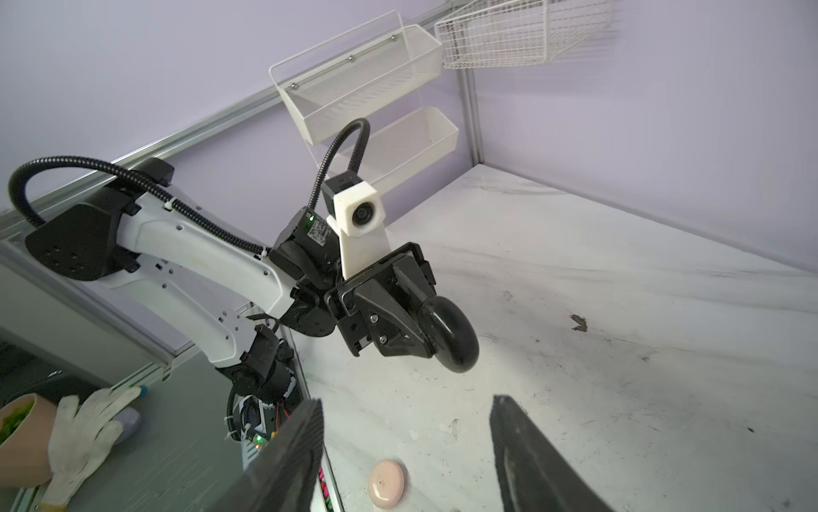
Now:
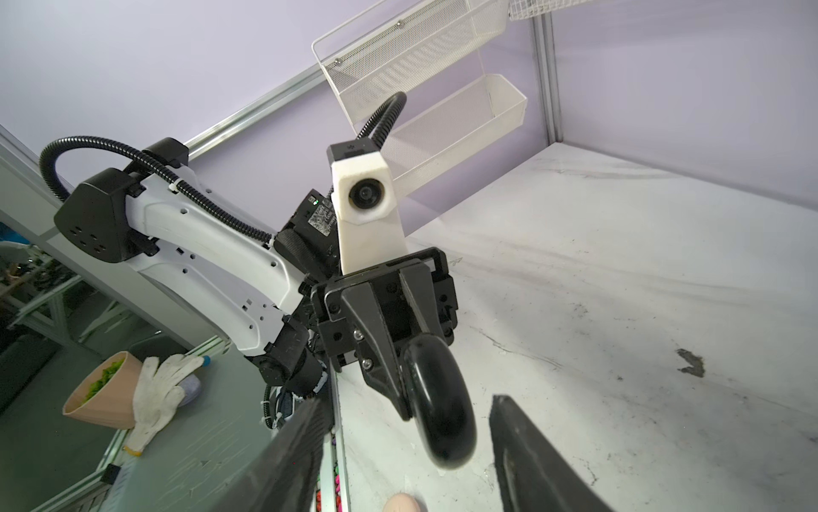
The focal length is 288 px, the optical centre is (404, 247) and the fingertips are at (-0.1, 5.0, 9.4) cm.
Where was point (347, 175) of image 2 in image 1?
[351, 202]
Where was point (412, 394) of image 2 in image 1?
[434, 334]
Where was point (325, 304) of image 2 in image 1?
[341, 302]
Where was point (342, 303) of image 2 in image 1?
[356, 298]
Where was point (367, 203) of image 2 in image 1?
[363, 220]
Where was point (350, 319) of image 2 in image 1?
[366, 308]
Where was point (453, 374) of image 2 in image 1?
[460, 315]
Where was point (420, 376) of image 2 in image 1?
[439, 318]
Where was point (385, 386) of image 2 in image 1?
[405, 346]
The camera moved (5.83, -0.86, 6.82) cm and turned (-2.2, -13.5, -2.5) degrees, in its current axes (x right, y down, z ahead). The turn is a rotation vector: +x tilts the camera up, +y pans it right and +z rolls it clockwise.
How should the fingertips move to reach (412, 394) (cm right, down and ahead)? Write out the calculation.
Same point in image 1: (434, 334)
Lens distortion: small
With the camera's turn undone = (434, 334) rotated by (2.2, 13.5, 2.5) degrees = (501, 329)
Parallax in x = 501 − 412 = 89 px
Pixels from centre = 501 − 404 = 97 px
Depth = (focal length × move right − pixels from centre × move ahead) ÷ parallax = (288 × 5.83 − 97 × 6.82) ÷ 89 = (1679.04 − 661.54) ÷ 89 = 1017.5 ÷ 89 = 11.4 cm
Right of the camera ≈ 0.3 cm
Down from the camera ≈ 5.5 cm
From the fingertips = (right, down, depth) − fingertips = (0.3, 5.5, 11.4) − (-0.1, 5.0, 9.4) = (0.4, 0.5, 2.0) cm
Between the fingers? no
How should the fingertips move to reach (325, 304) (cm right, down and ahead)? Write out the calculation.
Same point in image 1: (341, 302)
Lens distortion: small
With the camera's turn undone = (341, 302) rotated by (2.2, 13.5, 2.5) degrees = (408, 288)
Parallax in x = 408 − 325 = 83 px
Pixels from centre = 408 − 404 = 4 px
Depth = (focal length × move right − pixels from centre × move ahead) ÷ parallax = (288 × 5.83 − 4 × 6.82) ÷ 83 = (1679.04 − 27.28) ÷ 83 = 1651.76 ÷ 83 = 19.9 cm
Right of the camera ≈ -5.5 cm
Down from the camera ≈ 3.6 cm
From the fingertips = (right, down, depth) − fingertips = (-5.5, 3.6, 19.9) − (-0.1, 5.0, 9.4) = (-5.4, -1.4, 10.5) cm
Between the fingers? no
